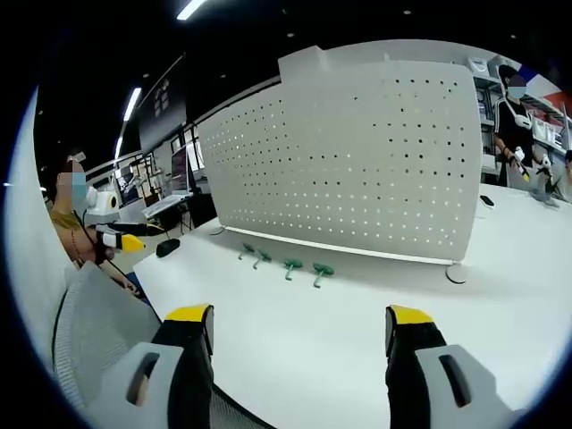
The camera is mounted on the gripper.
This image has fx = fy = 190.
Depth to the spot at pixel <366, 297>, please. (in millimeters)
Approximately 274 millimeters

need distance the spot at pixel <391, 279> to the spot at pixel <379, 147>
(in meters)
Approximately 0.232 meters

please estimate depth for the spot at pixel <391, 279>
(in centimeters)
Approximately 29.6 centimeters

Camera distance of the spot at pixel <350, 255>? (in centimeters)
Approximately 39.0 centimeters

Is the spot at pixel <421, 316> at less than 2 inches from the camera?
No

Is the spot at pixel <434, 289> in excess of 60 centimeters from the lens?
No

